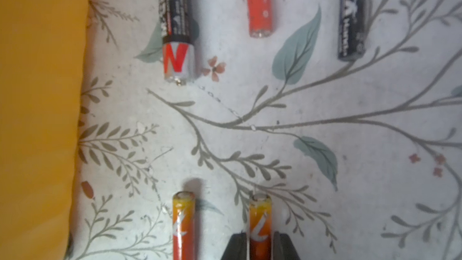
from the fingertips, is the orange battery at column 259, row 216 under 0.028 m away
yep
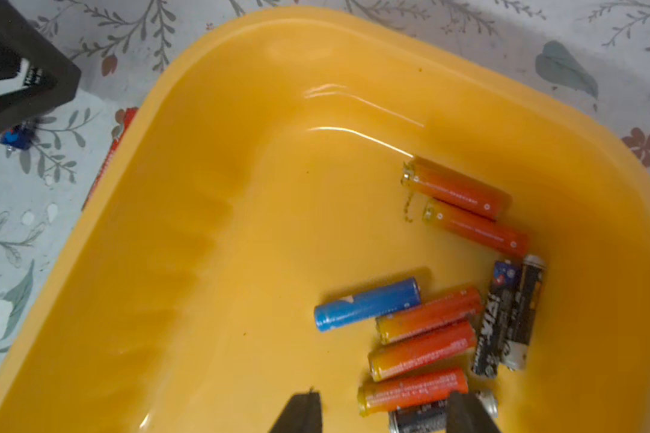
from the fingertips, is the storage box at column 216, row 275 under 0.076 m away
nope
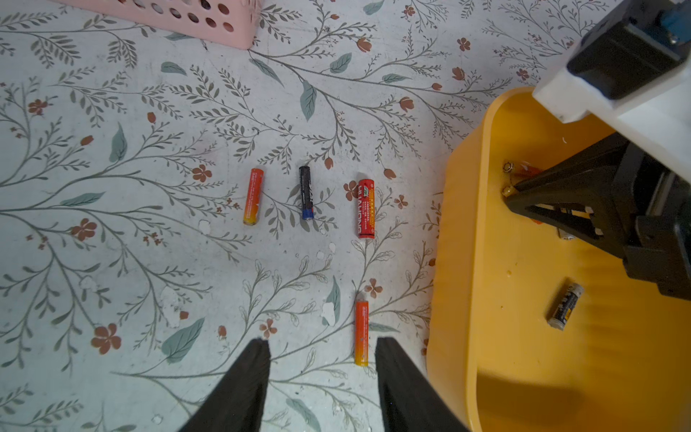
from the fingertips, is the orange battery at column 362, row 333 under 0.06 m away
nope
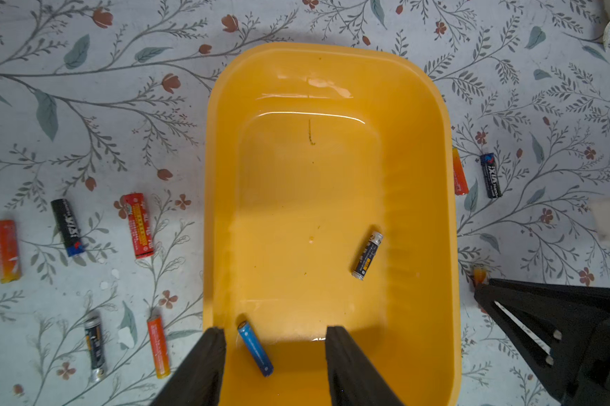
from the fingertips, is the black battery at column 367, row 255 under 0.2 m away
yep
